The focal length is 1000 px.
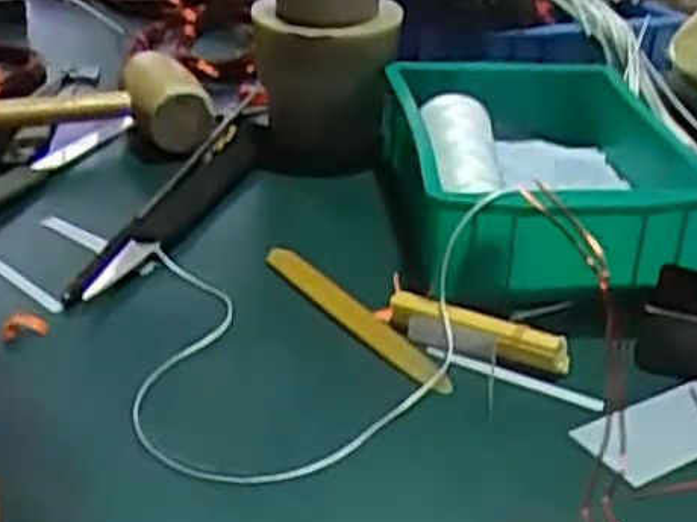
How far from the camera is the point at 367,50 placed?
2.264 feet

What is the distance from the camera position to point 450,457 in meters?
0.478

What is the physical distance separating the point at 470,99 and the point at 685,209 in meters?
0.164

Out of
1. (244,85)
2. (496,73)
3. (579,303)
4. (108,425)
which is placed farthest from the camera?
(244,85)

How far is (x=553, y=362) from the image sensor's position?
52.0 centimetres

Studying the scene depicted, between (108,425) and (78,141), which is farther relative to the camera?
(78,141)

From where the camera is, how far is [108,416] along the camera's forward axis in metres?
0.466

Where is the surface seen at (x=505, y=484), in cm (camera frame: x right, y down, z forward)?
(7.5, 10.7, 48.2)

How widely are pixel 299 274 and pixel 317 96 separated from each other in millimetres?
253

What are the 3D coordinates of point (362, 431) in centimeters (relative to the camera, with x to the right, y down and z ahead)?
(0.7, 8.1, 47.5)

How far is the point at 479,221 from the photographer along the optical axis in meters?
0.546

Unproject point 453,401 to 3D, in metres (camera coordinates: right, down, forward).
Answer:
(0.052, 0.070, 0.500)

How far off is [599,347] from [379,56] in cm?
27.1

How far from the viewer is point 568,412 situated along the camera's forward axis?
1.663 feet

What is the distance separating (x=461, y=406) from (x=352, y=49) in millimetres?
299

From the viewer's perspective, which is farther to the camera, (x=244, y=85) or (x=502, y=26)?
(x=244, y=85)

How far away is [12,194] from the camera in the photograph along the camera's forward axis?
26.52 inches

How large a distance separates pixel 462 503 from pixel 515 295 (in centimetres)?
15.1

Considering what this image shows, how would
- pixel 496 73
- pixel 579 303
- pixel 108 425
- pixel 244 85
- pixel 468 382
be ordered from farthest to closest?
pixel 244 85 > pixel 496 73 > pixel 579 303 > pixel 468 382 > pixel 108 425

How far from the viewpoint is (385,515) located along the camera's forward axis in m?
0.464

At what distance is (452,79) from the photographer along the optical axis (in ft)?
2.190

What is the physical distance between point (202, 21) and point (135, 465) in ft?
1.912

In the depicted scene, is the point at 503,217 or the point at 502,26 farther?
the point at 502,26
